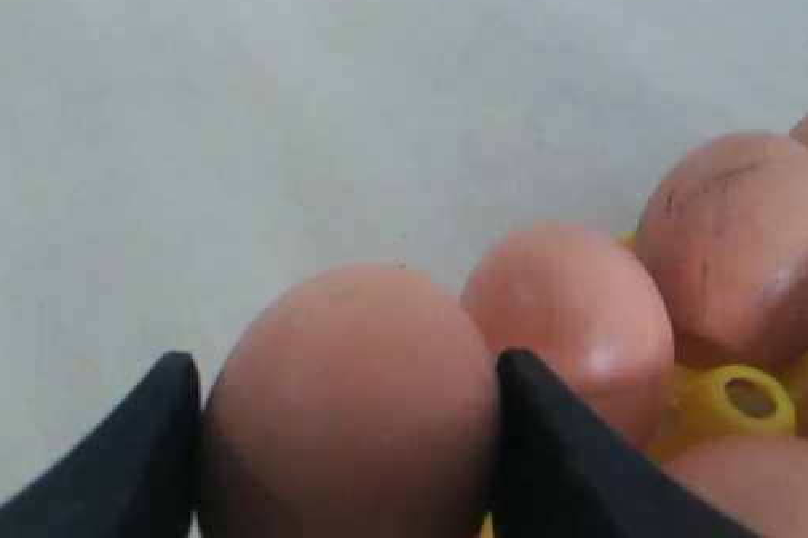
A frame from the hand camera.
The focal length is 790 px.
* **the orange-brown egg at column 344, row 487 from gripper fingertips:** 3.3cm
